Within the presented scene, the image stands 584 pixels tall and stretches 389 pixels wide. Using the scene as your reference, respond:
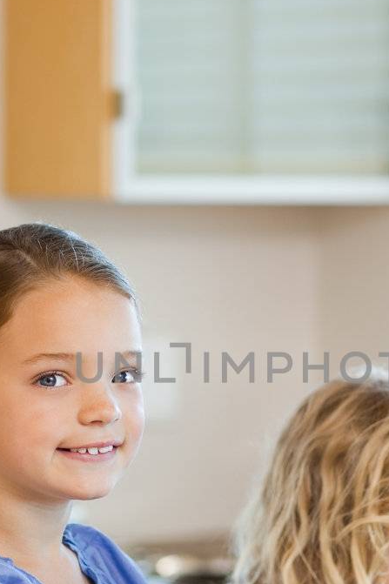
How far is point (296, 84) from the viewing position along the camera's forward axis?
322cm

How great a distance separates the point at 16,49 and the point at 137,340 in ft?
5.35

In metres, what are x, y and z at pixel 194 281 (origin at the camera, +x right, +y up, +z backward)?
(0.00, 0.02, -3.48)

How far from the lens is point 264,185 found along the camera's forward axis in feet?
10.4

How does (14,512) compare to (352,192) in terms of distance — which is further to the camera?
(352,192)

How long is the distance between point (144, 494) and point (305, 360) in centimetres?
44

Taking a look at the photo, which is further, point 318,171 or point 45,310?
point 318,171

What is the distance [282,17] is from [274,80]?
0.10 meters

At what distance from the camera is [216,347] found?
138 inches

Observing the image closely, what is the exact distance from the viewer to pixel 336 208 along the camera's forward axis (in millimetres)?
3620

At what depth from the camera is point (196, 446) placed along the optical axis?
137 inches

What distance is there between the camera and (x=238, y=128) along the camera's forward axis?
3160mm

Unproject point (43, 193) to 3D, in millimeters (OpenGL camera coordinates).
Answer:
(-237, 155, -3092)

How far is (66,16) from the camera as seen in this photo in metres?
3.06

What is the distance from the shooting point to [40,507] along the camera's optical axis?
1.55 meters

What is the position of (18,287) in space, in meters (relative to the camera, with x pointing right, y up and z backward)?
(-0.14, 0.00, -1.54)

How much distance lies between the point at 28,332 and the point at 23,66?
64.9 inches

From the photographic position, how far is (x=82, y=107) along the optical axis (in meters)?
3.04

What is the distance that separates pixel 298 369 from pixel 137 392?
6.81 feet

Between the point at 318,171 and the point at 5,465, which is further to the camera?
the point at 318,171

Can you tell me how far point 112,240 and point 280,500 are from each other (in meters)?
1.46
